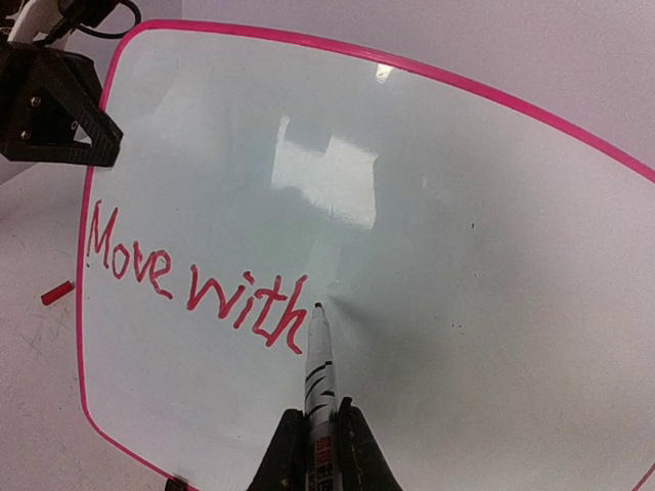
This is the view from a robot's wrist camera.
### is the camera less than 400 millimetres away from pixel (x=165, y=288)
yes

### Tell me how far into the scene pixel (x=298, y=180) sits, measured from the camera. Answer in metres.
0.166 metres

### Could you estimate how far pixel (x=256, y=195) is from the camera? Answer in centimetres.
17.2 centimetres

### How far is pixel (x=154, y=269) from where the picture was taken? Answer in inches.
7.6 inches

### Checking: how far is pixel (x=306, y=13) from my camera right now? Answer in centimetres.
52.7 centimetres

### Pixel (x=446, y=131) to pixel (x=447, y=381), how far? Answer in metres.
0.127 metres

